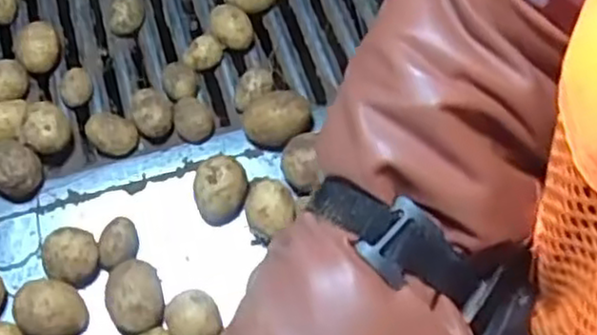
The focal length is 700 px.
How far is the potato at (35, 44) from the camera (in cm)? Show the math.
Edges: (37, 21), (37, 75)
True size ≈ 5.1 cm
Apparent size = 75 - 21 = 54 px
Distance = focal length * true size / apparent size = 700 * 5.1 / 54 = 66.1 cm
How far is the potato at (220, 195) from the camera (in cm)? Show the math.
Edges: (219, 154), (219, 226)
True size ≈ 5.9 cm
Apparent size = 226 - 154 = 72 px
Distance = focal length * true size / apparent size = 700 * 5.9 / 72 = 57.4 cm
